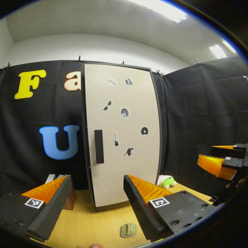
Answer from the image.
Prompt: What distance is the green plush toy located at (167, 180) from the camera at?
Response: About 73.4 cm.

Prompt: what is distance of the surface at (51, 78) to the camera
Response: About 71.6 cm.

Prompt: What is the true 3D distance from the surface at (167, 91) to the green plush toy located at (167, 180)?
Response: About 107.1 cm.

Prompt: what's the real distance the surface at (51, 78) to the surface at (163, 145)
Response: About 135.8 cm.

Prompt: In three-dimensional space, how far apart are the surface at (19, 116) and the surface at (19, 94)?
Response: About 21.8 cm.

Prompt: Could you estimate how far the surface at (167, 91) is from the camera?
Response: About 122.8 cm.

